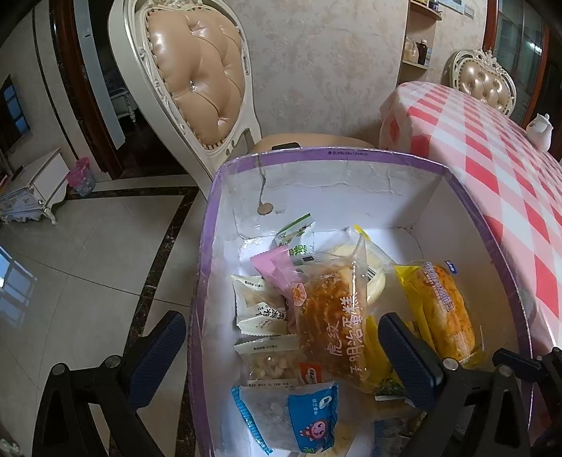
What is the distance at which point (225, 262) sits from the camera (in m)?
0.19

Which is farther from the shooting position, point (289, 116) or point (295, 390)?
point (289, 116)

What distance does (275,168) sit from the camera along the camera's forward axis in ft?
0.68

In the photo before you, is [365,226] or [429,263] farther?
[365,226]

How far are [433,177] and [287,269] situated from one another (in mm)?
190

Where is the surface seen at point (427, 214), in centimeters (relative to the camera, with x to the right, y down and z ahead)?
(18.5, -2.1, 25.1)

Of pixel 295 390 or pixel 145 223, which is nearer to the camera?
pixel 295 390

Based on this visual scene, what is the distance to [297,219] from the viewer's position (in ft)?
0.85

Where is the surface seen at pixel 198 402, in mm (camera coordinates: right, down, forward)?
(-44, 91, 91)

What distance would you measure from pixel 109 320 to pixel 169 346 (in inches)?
43.71

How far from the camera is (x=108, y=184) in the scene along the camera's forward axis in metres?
1.46

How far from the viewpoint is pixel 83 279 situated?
929 mm

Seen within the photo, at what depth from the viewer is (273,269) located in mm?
216

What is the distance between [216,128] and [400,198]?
1.384 feet

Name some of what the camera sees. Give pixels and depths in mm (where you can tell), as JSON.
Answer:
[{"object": "brown tiger-skin cake pack", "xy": [332, 317], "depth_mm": 163}, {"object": "padded chair", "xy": [199, 74], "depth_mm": 363}, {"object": "white teapot", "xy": [540, 128]}, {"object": "blue snack pack", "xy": [297, 415], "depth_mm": 133}, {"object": "yellow bread pack", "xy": [441, 306], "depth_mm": 147}]

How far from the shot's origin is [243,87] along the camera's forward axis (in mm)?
572

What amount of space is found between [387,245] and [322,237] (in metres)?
0.09

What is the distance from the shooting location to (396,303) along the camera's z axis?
0.19 m
